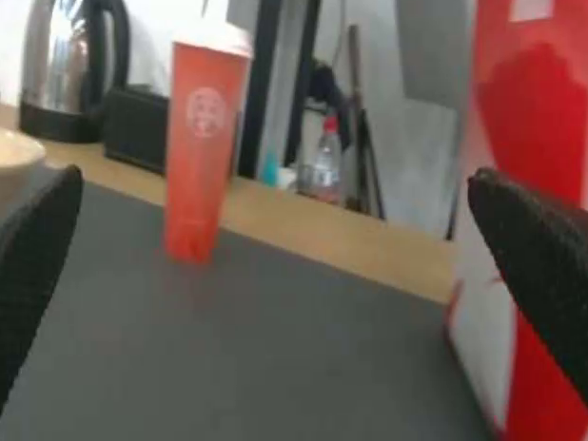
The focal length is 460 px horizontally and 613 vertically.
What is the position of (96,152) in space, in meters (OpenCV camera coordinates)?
(-0.350, -0.090, 0.780)

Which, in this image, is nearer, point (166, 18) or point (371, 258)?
point (371, 258)

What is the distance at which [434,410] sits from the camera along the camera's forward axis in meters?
0.383

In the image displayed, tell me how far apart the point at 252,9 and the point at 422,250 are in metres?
0.563

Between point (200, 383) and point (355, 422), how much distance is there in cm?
11.2

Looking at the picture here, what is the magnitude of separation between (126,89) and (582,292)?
2.467ft

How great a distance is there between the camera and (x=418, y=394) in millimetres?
395

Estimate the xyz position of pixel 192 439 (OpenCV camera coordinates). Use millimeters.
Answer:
(-63, 101, 285)

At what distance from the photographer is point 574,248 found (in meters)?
0.096

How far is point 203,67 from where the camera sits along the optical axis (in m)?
0.431

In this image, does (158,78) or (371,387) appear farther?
(158,78)

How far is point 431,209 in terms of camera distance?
9.411 feet

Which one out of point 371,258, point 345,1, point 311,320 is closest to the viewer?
point 311,320

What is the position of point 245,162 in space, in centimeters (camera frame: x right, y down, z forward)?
(-10.9, -9.6, 100.1)

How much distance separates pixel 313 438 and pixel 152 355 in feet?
0.409

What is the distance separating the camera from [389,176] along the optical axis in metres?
2.903

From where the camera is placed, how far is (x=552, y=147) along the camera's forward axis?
0.878ft

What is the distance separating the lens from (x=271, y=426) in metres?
0.315

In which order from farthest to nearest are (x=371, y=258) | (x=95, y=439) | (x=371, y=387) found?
(x=371, y=258) → (x=371, y=387) → (x=95, y=439)

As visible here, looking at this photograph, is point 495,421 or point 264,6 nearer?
point 495,421

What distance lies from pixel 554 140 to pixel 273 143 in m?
1.034

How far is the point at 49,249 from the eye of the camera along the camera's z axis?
9.9cm

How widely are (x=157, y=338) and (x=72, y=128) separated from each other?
0.546 meters
